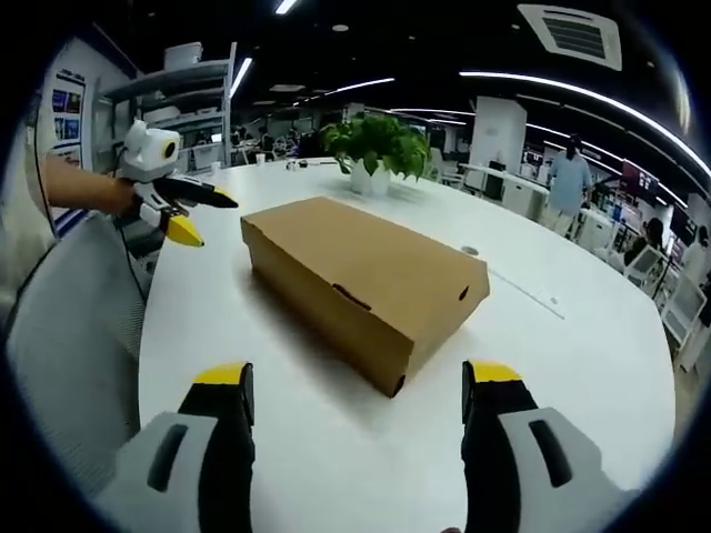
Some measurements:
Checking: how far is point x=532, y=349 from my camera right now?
About 231 millimetres.
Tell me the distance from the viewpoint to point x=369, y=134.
About 618 millimetres.
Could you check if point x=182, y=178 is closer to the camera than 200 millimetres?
No.
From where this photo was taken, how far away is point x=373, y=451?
About 144 millimetres.
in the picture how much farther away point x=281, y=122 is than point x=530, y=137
About 1301 millimetres.
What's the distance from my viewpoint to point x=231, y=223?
About 520 millimetres.
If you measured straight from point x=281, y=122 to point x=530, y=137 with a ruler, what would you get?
About 6819 millimetres.
